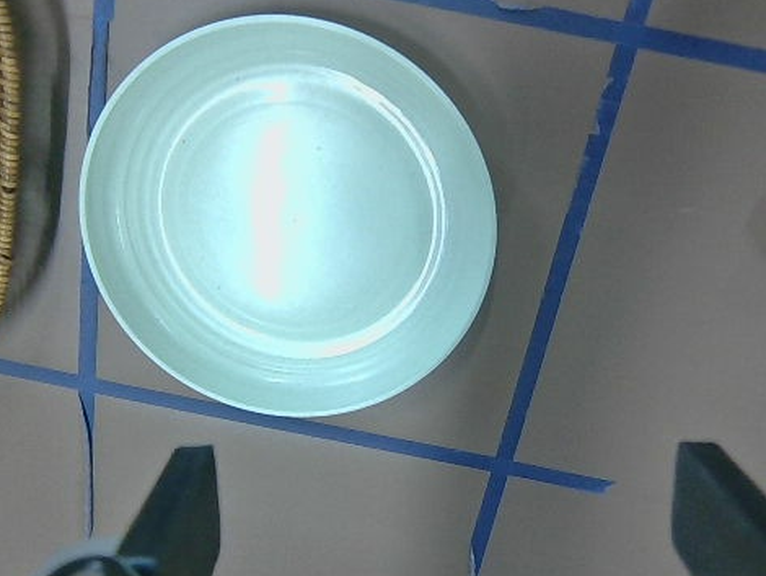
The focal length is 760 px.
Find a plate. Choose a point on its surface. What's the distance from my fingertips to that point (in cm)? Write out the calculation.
Where the fingertips would meet: pixel (443, 462), depth ≈ 15.9 cm
Plate: pixel (287, 206), depth ≈ 37.6 cm
Forward = object depth - fingertip depth = 37.6 - 15.9 = 21.7 cm
Right of the fingertips ≈ -6.1 cm
Down from the fingertips ≈ -7.3 cm
Distance = sqrt(forward^2 + right^2 + down^2) = sqrt(21.7^2 + (-6.1)^2 + (-7.3)^2) = 23.7 cm
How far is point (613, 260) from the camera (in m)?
0.38
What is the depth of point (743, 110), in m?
0.35
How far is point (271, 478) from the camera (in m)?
0.45
